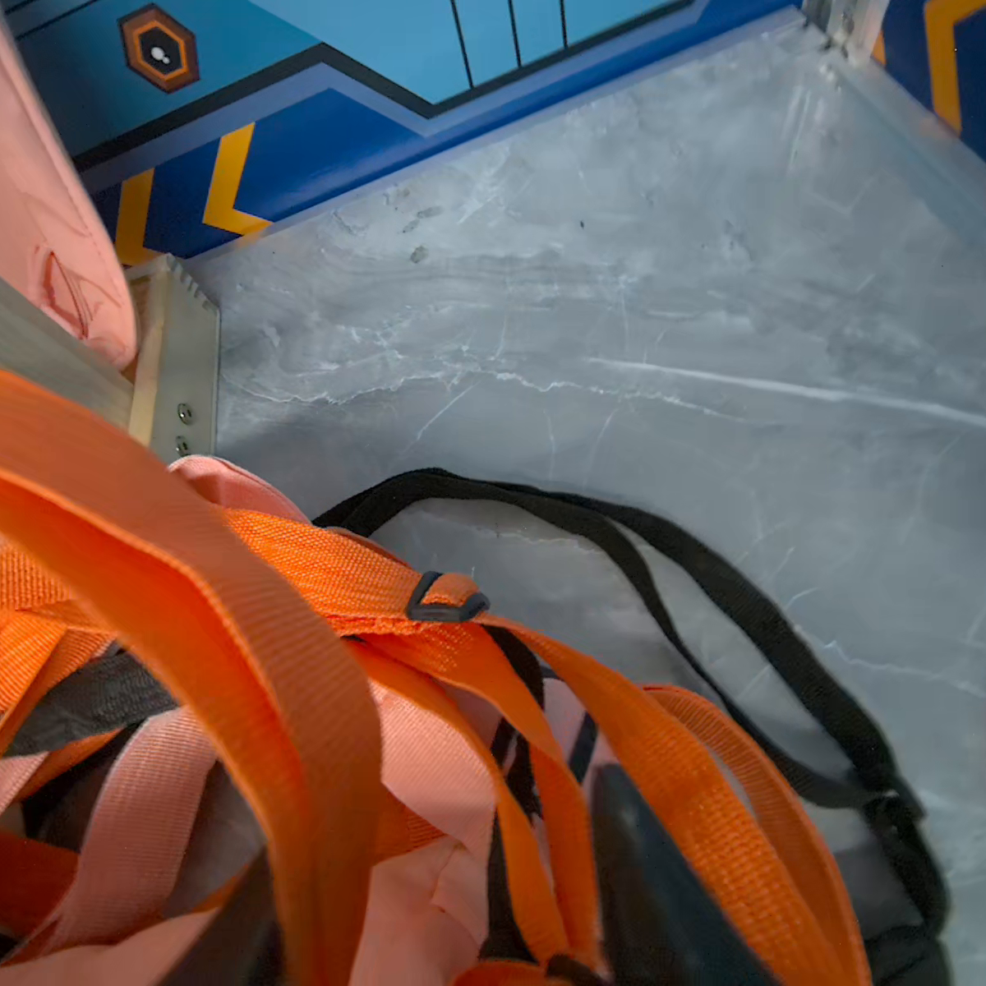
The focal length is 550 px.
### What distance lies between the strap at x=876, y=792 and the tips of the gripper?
16.2 cm

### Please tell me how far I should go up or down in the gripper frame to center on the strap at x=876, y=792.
7.6 cm down

